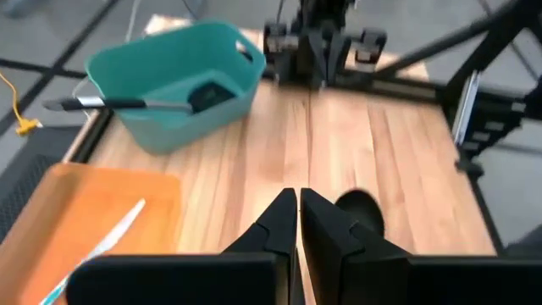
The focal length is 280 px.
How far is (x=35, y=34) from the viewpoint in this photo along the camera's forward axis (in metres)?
1.901

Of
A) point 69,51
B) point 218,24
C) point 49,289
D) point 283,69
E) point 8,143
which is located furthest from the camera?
point 69,51

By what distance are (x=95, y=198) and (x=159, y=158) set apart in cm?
11.8

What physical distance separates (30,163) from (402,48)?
8.862 ft

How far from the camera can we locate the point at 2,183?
0.594 meters

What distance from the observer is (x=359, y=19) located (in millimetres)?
2654

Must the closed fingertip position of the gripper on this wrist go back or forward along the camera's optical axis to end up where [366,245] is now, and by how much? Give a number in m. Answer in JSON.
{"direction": "back", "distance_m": 0.048}

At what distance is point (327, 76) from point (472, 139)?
0.593 metres

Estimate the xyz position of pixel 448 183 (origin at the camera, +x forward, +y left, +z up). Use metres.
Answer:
(0.546, -0.352, -0.057)

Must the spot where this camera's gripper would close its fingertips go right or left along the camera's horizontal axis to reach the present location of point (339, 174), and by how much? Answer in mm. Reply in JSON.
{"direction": "right", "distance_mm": 116}

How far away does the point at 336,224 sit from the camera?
72mm

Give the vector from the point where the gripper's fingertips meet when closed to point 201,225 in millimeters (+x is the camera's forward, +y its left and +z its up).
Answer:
(326, 125, -93)

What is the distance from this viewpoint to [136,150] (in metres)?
0.496

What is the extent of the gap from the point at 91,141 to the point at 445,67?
258.6 centimetres

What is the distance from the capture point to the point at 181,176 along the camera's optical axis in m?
0.480

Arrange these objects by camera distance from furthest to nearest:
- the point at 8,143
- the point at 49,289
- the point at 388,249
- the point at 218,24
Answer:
the point at 8,143
the point at 218,24
the point at 49,289
the point at 388,249

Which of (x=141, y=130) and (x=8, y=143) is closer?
(x=141, y=130)

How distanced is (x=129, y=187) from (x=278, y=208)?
1.379 ft

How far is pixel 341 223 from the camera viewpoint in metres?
0.074

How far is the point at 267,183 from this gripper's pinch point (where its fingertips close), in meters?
0.386

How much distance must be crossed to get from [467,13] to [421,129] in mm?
3406

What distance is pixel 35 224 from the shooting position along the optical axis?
370mm

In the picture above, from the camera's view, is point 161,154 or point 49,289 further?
point 161,154

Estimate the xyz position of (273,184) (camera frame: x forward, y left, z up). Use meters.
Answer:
(0.495, -0.001, -0.053)

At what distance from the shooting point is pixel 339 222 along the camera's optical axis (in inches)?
2.92

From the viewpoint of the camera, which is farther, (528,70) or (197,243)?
(528,70)

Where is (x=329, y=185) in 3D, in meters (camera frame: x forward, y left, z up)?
(0.507, -0.103, -0.057)
